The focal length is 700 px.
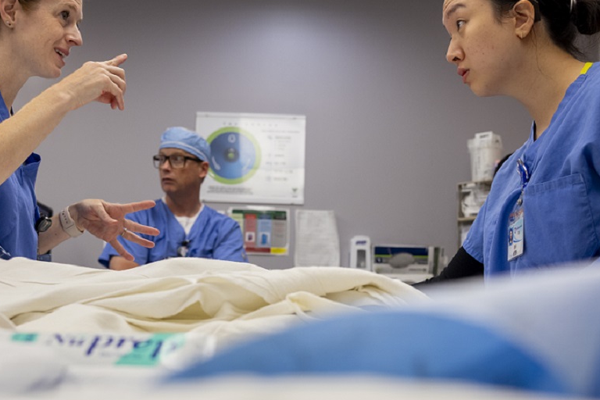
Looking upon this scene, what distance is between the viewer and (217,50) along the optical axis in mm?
3943

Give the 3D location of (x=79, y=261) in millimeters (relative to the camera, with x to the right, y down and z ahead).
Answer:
(-1168, 324, 3716)

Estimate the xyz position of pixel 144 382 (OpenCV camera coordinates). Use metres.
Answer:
(-0.06, 0.07, 0.28)

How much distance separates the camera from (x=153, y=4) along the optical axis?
3.96m

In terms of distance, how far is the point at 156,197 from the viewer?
12.3 feet

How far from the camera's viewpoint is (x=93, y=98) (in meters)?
1.26

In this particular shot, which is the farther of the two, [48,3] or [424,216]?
[424,216]

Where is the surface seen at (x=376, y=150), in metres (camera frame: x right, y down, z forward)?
(0.43, -0.28, 3.90)

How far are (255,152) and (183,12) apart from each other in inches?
35.9

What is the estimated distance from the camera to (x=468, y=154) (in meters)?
3.91

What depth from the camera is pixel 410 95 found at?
3.95 metres

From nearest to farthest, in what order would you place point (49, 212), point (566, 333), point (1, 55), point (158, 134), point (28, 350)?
point (566, 333)
point (28, 350)
point (1, 55)
point (49, 212)
point (158, 134)

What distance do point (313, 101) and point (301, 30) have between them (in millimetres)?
427

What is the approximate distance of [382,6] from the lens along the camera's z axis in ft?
13.2

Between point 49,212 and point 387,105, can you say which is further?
point 387,105

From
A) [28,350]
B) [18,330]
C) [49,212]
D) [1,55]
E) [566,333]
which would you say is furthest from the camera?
[49,212]

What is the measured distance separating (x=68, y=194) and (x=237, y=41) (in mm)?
1259

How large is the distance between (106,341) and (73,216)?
101 cm

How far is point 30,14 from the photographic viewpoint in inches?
55.1

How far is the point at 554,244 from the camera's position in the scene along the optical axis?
121 cm

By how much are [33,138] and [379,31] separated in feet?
10.3

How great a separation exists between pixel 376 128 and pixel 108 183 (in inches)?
59.3

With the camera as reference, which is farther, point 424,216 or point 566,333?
point 424,216
